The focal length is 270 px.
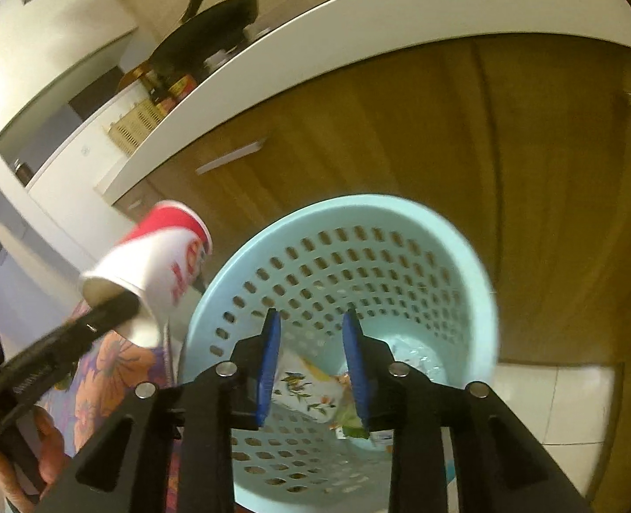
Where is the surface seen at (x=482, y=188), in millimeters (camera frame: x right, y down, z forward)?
(161, -65, 218)

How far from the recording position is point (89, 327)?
0.114 meters

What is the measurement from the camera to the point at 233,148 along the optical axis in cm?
31.1

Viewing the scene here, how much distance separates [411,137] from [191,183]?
0.370 m

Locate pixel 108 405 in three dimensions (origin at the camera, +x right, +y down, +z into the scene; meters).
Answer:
(-0.180, 0.131, 0.156)

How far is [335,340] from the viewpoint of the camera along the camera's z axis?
1.308 ft

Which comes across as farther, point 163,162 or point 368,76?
point 163,162

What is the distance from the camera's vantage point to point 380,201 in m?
0.225

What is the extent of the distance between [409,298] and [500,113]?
226 mm

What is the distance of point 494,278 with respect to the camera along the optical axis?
1.025ft

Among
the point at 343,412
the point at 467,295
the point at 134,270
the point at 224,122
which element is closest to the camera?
the point at 134,270

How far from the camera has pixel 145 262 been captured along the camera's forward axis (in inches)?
4.27

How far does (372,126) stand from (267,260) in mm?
179

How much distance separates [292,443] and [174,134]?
0.412 meters

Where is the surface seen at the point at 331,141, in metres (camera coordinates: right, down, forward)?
(0.016, -0.114, 0.252)

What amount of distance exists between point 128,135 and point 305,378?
90.0cm

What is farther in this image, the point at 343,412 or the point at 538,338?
the point at 538,338

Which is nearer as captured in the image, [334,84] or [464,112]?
[464,112]

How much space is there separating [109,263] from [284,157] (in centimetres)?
23.5

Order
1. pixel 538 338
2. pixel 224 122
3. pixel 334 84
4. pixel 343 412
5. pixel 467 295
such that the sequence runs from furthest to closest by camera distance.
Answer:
1. pixel 538 338
2. pixel 343 412
3. pixel 224 122
4. pixel 334 84
5. pixel 467 295

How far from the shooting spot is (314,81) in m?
0.197

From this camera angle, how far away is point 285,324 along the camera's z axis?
34.2 centimetres

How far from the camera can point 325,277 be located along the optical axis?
32.8 cm
